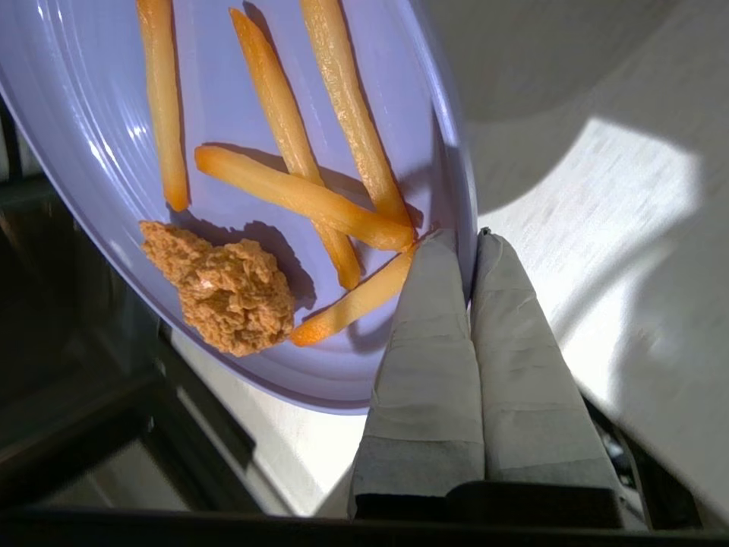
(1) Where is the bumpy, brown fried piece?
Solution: It is on the purple plate, next to the fries.
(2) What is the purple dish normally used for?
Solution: It is used for holding and serving food.
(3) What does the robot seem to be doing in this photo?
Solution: gripping a plate by its rim
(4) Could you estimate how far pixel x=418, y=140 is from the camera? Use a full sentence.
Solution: Pixel x=418, y=140 lies at roughly 5.6in from the camera.
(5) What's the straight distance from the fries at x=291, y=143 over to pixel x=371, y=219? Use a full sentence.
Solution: The Euclidean distance from the fries at x=291, y=143 to pixel x=371, y=219 measures 1.6in.
